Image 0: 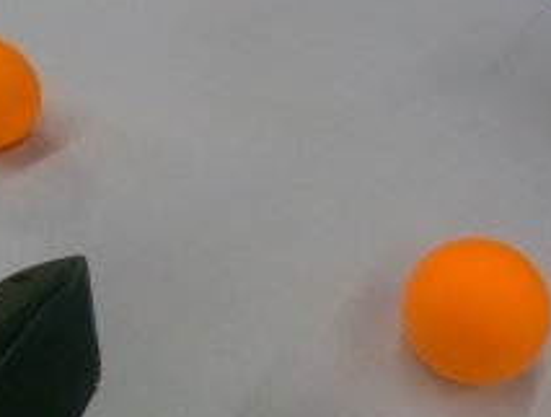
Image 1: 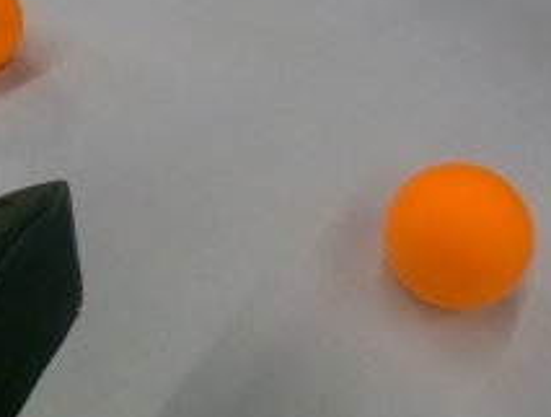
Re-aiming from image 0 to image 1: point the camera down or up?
down
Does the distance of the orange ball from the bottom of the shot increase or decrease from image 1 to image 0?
decrease
